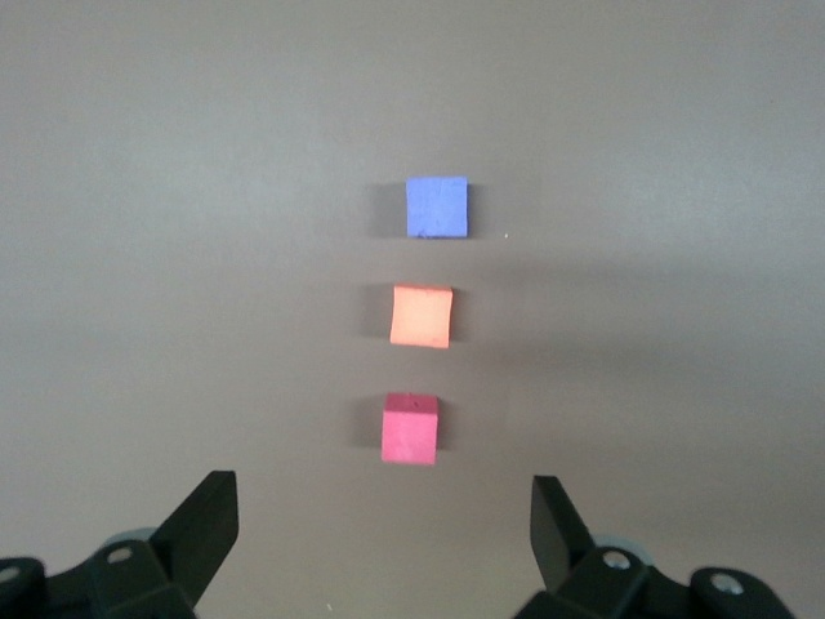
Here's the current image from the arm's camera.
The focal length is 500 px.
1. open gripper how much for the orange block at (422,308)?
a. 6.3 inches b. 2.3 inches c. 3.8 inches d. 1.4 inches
b. 2.3 inches
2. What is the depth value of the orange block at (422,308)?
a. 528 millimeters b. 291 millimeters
a. 528 millimeters
